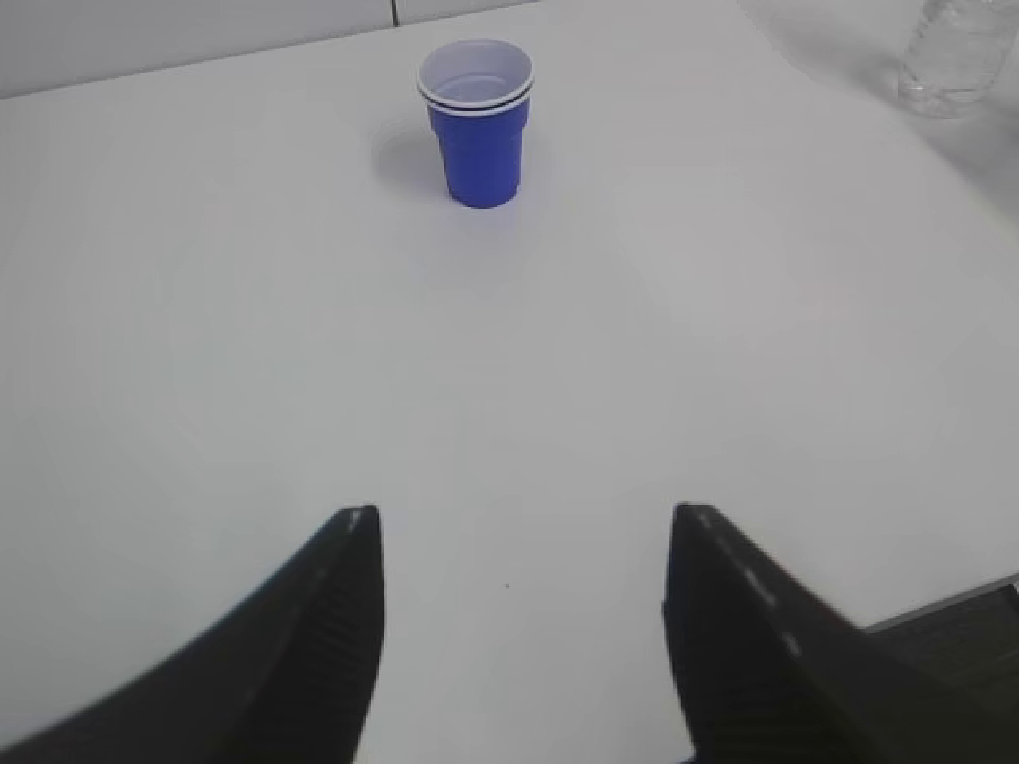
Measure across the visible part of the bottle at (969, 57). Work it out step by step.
Physical size ~ 6.2 cm
Edge pixels: (914, 36), (1000, 69)
Size in the image = sqrt((1000 - 914)**2 + (69 - 36)**2) = 92 px
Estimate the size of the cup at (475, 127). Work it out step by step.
Physical size ~ 10.4 cm
Edge pixels: (475, 40), (475, 206)
Size in the image = 206 - 40 = 166 px
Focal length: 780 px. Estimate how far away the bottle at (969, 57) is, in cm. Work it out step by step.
Distance = focal length * physical size / size in the image = 780 * 6.2 / 92 = 52.6 cm
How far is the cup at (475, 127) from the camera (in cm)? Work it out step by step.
Distance = focal length * physical size / size in the image = 780 * 10.4 / 166 = 48.9 cm
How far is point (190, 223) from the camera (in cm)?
52.5
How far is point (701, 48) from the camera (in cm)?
63.8
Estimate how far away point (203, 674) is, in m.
0.07
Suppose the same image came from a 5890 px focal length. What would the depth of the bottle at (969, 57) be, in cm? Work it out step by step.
Distance = focal length * physical size / size in the image = 5890 * 6.2 / 92 = 396.9 cm
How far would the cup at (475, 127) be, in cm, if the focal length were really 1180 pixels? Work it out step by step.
Distance = focal length * physical size / size in the image = 1180 * 10.4 / 166 = 73.9 cm
